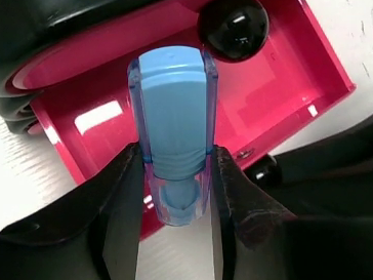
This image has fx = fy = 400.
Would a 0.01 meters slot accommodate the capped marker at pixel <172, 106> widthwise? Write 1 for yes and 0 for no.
0
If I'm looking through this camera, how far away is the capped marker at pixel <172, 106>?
around 121 millimeters
